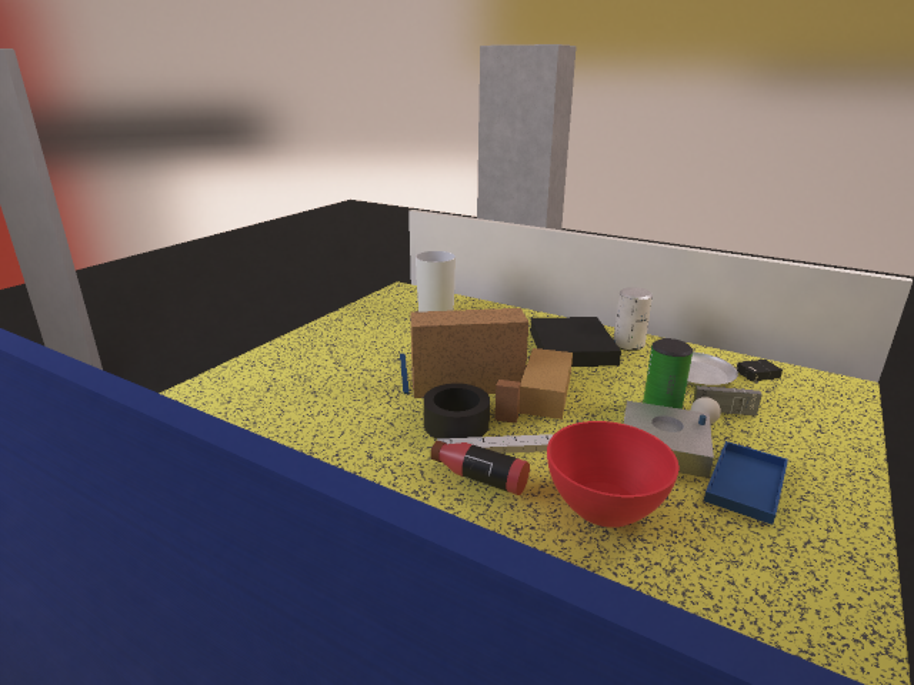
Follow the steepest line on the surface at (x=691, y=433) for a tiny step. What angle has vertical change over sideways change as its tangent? 0°
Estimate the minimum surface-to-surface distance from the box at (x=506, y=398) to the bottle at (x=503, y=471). 0.128 metres
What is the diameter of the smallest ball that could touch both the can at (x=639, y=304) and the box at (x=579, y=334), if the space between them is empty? 0.017 metres
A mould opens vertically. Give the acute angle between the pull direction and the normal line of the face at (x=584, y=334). 0°
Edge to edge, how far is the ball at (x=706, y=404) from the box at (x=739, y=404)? 0.015 metres
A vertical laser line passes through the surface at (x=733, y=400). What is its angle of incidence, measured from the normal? 89°
